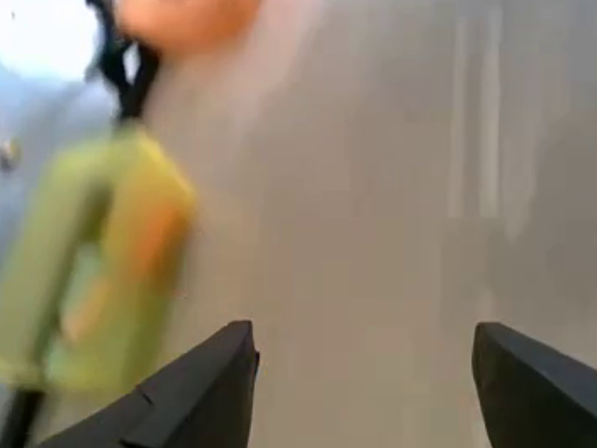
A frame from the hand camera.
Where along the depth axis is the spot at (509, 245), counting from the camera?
Approximately 10.9 in
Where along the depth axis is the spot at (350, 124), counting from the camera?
Approximately 15.1 in
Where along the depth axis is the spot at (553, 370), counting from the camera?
Approximately 3.1 in
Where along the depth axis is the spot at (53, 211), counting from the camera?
Approximately 18.0 in
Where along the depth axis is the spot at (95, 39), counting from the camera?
Approximately 118.7 in
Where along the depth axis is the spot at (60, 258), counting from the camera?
Approximately 18.0 in
